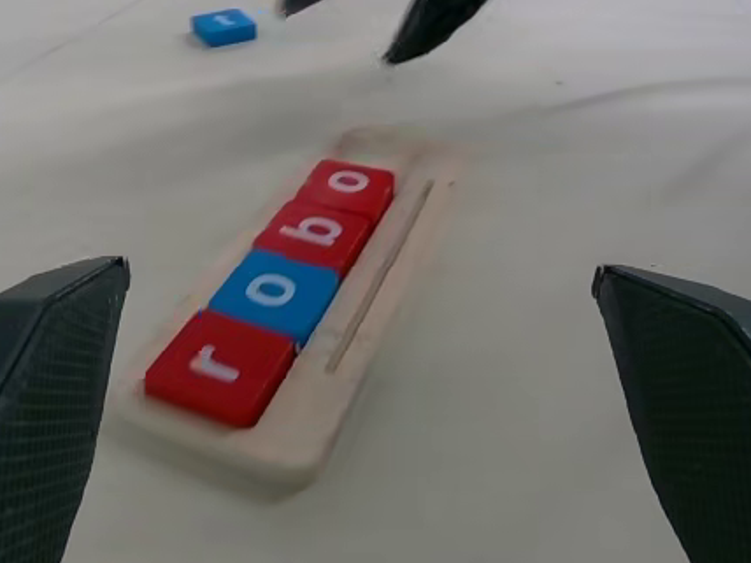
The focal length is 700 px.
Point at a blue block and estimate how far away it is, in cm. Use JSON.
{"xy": [223, 27], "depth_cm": 41.3}
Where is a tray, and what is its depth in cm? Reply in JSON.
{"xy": [281, 439], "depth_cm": 17.6}
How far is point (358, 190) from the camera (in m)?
0.258
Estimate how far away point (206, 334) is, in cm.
19.6
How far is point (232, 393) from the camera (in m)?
0.180
